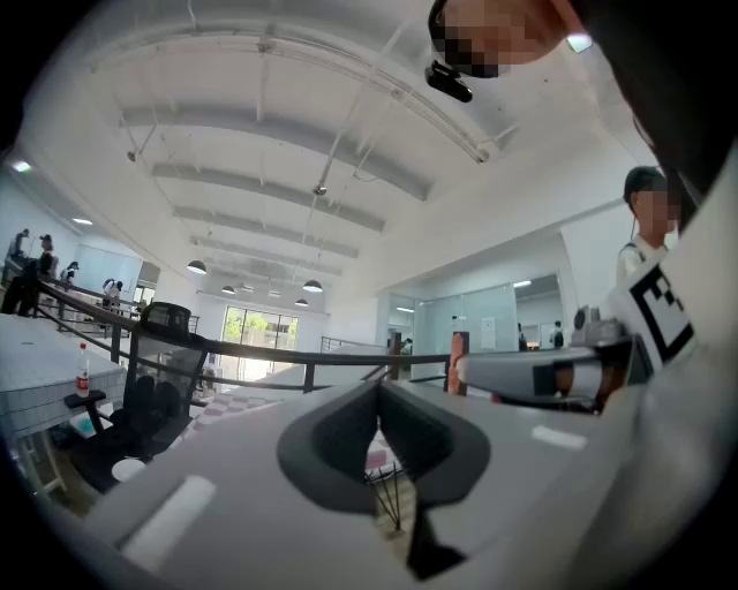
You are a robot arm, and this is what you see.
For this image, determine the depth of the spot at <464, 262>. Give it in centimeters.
224 centimeters.

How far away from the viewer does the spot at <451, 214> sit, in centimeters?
233 centimeters.

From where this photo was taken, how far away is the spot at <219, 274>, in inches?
210 inches.

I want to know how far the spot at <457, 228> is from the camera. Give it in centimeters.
222 centimeters.

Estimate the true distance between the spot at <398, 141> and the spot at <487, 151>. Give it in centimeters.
120 centimeters.

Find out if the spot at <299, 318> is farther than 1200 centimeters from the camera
No.

